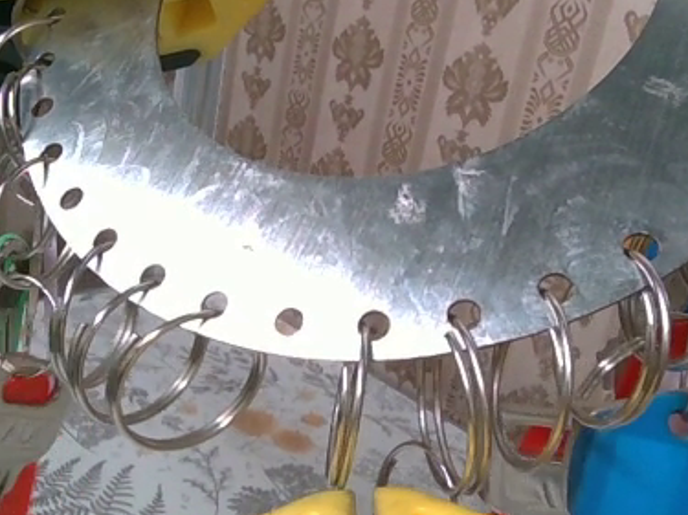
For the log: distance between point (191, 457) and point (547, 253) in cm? 50.2 cm
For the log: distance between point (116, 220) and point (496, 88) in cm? 56.6 cm
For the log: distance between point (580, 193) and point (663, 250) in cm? 1.2 cm
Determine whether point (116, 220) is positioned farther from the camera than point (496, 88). no
